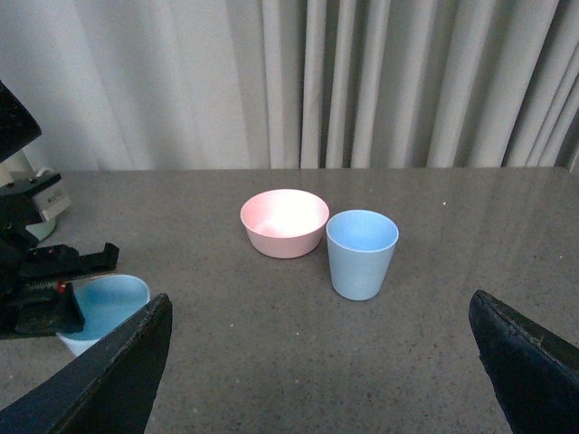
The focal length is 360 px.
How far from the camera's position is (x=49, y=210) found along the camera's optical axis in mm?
269

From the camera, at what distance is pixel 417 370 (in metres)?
0.340

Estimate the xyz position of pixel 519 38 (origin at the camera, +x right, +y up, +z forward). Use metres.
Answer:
(0.360, 0.286, 0.558)

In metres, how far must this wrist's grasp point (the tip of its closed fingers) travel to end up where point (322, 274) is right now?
0.358

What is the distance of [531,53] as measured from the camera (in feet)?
1.828

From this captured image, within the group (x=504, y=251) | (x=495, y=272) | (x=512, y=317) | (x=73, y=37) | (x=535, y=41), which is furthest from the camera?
(x=73, y=37)

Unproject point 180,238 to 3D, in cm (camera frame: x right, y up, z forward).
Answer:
(-15.9, -2.5, 52.3)

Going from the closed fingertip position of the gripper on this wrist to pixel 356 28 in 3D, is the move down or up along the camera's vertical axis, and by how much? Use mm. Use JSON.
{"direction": "up", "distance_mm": 324}

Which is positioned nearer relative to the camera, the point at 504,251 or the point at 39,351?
the point at 39,351

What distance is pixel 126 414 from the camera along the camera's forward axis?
76 millimetres

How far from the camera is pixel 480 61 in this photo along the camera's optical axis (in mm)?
584

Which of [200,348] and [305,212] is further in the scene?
[305,212]

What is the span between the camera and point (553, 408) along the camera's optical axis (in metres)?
0.072

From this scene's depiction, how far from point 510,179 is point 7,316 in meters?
0.756

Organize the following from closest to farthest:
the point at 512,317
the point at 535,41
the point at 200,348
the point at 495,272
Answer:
the point at 512,317
the point at 200,348
the point at 495,272
the point at 535,41

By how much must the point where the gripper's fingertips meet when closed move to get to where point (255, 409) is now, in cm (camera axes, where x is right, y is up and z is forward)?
(-3.8, -14.1, 21.0)

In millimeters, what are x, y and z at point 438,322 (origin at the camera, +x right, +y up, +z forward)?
(161, -109, 387)

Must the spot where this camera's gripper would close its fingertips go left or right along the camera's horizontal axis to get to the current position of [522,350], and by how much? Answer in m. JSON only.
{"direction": "right", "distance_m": 0.044}

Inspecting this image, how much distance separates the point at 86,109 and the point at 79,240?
28.5 centimetres

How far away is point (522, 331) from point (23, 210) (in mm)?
304

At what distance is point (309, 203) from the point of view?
0.526 m

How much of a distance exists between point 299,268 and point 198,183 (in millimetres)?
303

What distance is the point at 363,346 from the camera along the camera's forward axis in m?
0.363

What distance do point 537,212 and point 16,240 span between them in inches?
26.52

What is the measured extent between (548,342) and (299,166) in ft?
2.157

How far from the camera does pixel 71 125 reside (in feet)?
2.254

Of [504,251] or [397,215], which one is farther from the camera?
[397,215]
